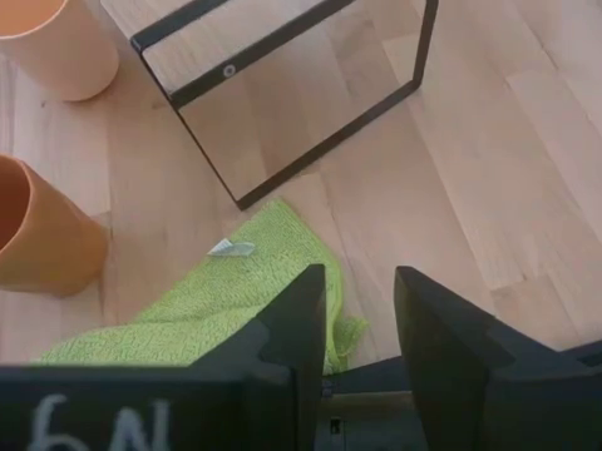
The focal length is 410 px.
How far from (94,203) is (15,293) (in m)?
0.096

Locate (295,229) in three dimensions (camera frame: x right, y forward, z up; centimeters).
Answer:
(-0.4, 32.8, -0.3)

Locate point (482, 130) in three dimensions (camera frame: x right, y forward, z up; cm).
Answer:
(15.8, 34.9, 8.3)

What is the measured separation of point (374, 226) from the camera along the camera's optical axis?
0.328 m

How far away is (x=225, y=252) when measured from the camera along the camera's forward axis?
1.075 feet

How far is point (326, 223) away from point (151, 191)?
0.159 m

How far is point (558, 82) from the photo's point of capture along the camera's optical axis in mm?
360

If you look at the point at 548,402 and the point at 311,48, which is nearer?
the point at 548,402

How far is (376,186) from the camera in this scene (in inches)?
13.43

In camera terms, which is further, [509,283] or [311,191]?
[311,191]

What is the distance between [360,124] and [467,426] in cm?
32.4

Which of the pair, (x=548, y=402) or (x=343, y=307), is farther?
(x=343, y=307)

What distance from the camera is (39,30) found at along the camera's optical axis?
0.336 m

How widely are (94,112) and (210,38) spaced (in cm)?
23.5

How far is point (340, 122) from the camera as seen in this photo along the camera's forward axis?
1.216 ft

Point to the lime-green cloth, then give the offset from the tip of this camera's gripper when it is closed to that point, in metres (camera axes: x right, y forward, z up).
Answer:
(208, 301), offset (-0.085, 0.206, -0.038)

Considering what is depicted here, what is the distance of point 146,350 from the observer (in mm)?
298

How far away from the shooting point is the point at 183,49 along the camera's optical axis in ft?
0.748
